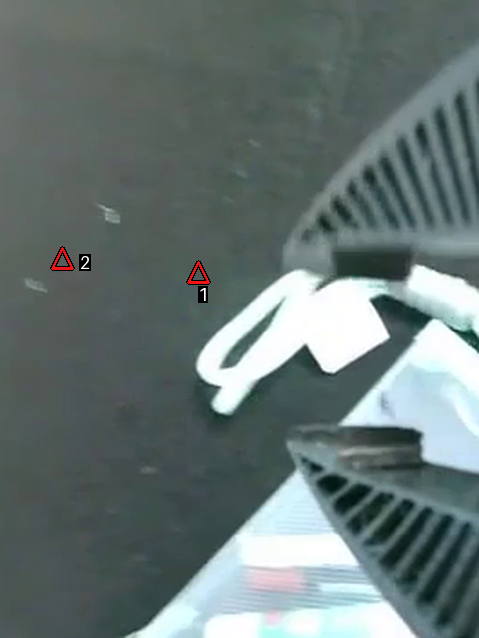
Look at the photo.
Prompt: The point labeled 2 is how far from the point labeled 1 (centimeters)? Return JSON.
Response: {"estimate_cm": 8}

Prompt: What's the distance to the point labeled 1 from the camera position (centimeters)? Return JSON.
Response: {"estimate_cm": 37}

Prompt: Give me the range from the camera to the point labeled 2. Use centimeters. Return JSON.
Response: {"estimate_cm": 40}

